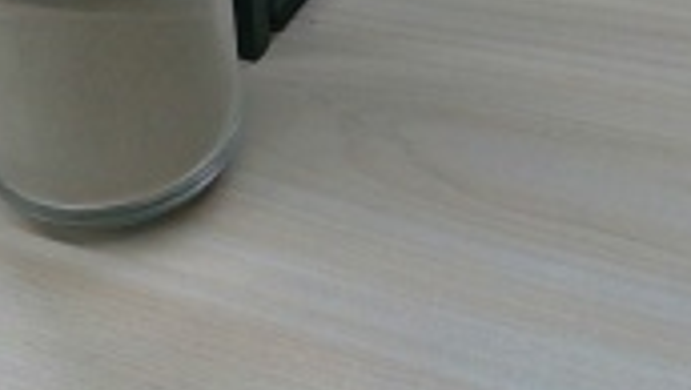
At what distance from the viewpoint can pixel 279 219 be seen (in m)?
0.201

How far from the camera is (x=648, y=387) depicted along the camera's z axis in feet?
0.545

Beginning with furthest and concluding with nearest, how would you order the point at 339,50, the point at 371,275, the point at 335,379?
the point at 339,50, the point at 371,275, the point at 335,379

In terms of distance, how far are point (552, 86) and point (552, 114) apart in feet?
0.047

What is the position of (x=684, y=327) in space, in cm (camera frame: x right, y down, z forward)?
(6.7, 2.7, 17.8)

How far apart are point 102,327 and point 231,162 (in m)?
0.059

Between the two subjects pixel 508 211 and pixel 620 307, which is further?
pixel 508 211

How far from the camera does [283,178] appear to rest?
8.36 inches

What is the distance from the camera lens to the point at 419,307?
0.181 m

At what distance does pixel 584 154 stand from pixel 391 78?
0.058 meters

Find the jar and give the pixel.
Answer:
[66,2]

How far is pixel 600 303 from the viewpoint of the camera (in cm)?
18.3

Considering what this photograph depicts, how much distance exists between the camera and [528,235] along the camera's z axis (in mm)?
198

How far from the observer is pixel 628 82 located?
0.807 ft

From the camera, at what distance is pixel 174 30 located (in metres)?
0.174

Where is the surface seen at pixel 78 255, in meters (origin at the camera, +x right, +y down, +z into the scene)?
(-0.060, 0.013, 0.191)

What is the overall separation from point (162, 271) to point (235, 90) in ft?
0.152

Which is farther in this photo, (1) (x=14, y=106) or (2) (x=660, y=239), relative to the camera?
(2) (x=660, y=239)
